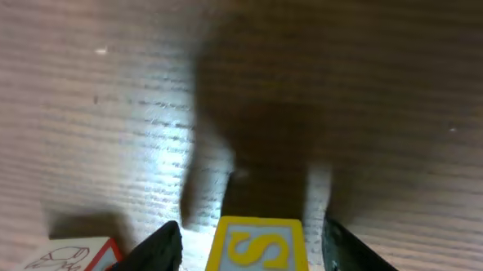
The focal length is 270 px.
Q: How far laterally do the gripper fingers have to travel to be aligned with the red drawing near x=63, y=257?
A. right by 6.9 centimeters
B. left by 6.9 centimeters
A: B.
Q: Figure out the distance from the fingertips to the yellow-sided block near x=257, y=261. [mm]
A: 17 millimeters
